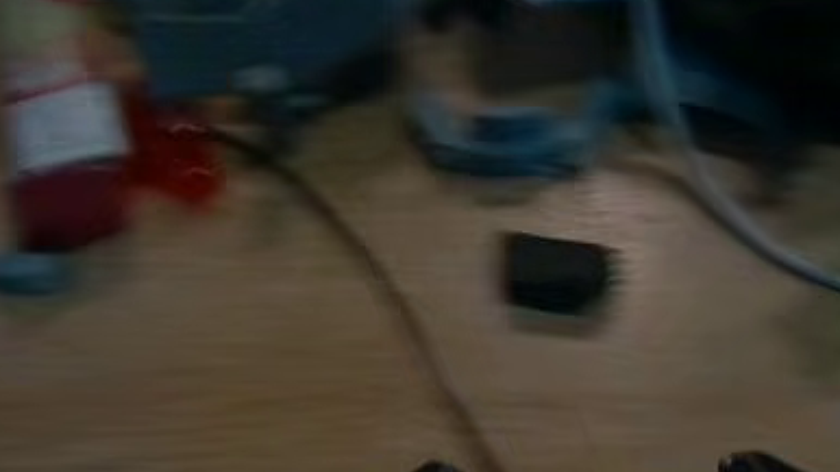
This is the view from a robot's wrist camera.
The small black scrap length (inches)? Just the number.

1.2

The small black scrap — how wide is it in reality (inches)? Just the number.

0.8

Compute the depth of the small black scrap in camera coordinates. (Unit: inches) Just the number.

9.3

